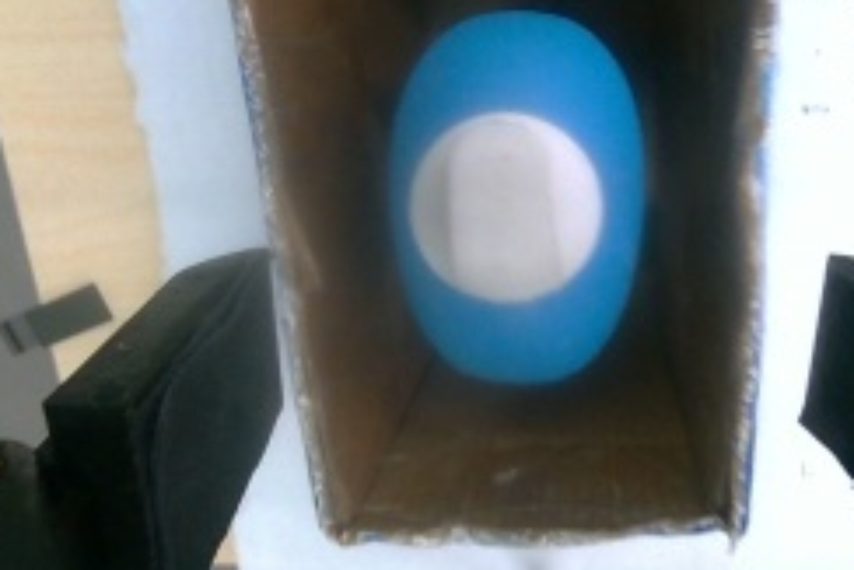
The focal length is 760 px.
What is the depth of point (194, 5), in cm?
32.3
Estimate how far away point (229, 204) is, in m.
0.344
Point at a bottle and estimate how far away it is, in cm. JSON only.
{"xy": [516, 201], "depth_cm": 12.5}
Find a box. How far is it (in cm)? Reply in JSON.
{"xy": [302, 229], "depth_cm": 17.0}
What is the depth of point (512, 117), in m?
0.126
